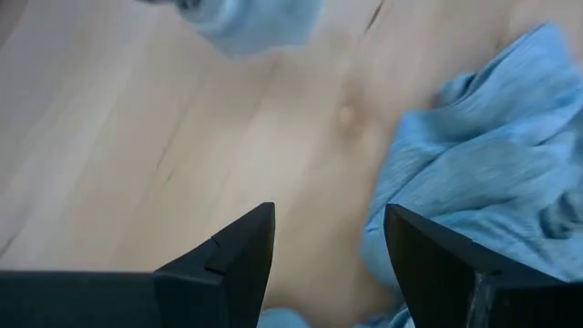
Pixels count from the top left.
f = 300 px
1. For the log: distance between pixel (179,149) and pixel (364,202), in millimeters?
136 mm.
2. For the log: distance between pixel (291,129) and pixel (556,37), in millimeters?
181 mm.
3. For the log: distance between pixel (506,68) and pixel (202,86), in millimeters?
198 mm.
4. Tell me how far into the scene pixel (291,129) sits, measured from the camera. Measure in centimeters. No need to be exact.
21 cm.
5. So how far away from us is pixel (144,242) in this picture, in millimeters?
203 mm.
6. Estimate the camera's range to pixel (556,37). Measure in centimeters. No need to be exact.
19 cm.
